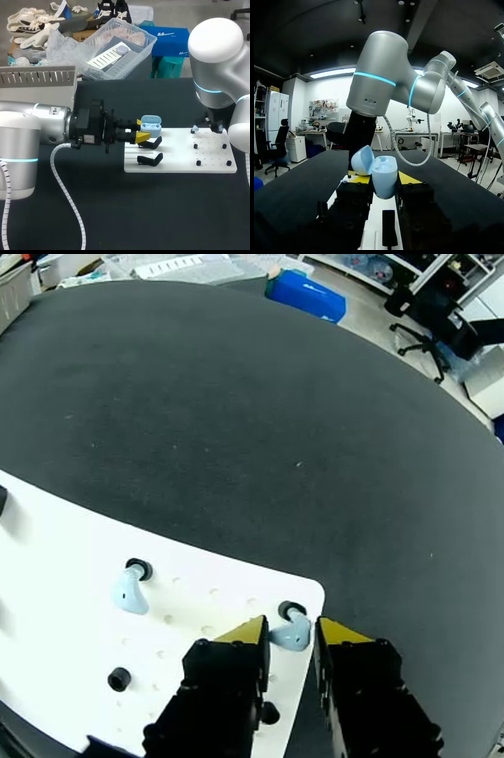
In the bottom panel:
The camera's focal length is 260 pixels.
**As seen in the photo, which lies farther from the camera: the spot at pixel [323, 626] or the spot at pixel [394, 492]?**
The spot at pixel [394, 492].

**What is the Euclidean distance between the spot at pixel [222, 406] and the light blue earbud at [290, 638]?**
14.5 centimeters.

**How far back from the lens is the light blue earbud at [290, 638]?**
8.9 centimeters.

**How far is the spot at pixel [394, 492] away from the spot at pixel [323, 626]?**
13.1 centimeters.

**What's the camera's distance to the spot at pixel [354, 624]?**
14.1 centimeters.

